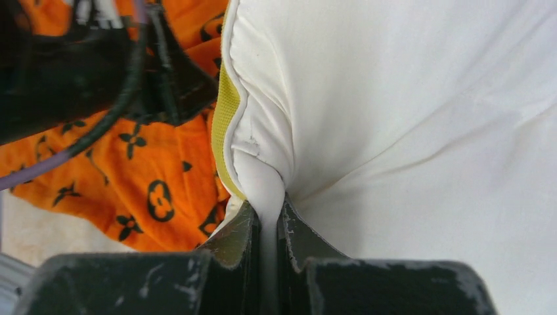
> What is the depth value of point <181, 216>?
In camera coordinates, point <181, 216> has a depth of 38.7 cm.
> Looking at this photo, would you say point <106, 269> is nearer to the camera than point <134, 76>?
yes
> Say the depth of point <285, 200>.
The camera depth at point <285, 200> is 12.6 cm.
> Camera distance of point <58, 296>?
The camera sees point <58, 296> at a depth of 3.1 cm.
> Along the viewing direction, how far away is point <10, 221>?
Point <10, 221> lies at roughly 53.5 cm from the camera.
